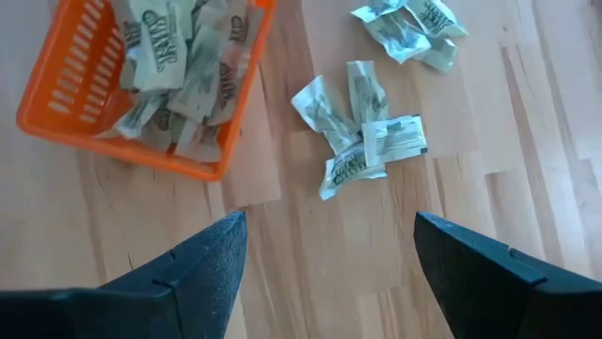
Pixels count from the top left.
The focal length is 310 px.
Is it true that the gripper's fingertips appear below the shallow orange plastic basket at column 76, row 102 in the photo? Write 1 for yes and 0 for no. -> 1.
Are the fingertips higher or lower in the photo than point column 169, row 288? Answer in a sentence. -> In the photo, the fingertips appear higher than point column 169, row 288.
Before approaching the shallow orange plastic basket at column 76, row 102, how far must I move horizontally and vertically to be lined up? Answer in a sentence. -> Slide 6 in to the left and 1 in up.
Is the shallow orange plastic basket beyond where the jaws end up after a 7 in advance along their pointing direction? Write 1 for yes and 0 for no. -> 0
